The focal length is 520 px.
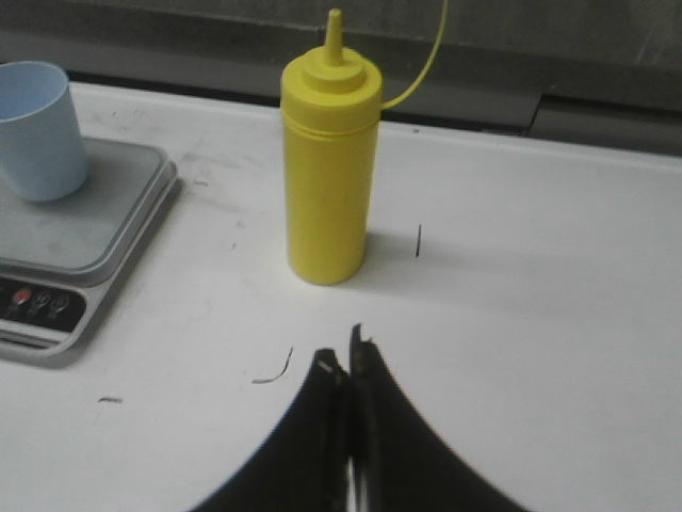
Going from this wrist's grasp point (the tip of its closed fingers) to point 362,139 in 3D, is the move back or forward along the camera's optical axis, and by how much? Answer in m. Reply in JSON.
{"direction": "forward", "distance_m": 0.200}

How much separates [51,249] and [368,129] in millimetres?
247

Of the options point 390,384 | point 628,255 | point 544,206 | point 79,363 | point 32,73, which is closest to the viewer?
point 390,384

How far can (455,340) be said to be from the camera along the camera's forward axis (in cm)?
39.1

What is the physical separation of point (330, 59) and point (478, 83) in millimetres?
268

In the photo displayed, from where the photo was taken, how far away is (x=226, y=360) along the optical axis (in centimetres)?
37.2

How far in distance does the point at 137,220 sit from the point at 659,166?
1.645 feet

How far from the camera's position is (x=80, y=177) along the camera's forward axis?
0.416 m

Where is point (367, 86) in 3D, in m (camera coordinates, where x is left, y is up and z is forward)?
(-0.017, 0.092, 0.308)

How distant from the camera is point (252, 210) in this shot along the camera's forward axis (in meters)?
0.472

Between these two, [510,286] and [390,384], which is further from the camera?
[510,286]

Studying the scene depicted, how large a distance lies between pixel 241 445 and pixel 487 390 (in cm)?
16.9

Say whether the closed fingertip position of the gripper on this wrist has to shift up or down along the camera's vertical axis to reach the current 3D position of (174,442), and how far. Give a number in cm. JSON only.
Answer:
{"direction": "down", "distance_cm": 9.3}

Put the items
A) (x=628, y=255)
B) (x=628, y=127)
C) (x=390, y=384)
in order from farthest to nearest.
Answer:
(x=628, y=127) → (x=628, y=255) → (x=390, y=384)

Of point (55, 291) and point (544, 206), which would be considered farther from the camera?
point (544, 206)

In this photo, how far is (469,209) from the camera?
486 mm

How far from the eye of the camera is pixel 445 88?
534 millimetres

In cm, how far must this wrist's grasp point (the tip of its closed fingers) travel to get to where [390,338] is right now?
27.8

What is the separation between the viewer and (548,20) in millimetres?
529

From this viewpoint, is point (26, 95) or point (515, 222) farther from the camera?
point (515, 222)

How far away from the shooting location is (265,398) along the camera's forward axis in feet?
1.163

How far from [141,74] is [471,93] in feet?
1.171

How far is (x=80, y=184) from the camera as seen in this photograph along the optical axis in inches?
16.51

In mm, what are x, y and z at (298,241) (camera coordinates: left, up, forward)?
(29, 1, 391)

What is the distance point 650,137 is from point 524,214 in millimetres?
179

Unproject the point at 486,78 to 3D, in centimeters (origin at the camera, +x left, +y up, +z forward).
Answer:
(-14.6, 16.1, 51.6)

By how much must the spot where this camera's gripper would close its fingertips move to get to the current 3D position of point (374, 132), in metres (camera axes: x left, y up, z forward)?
(-0.020, 0.101, 0.209)
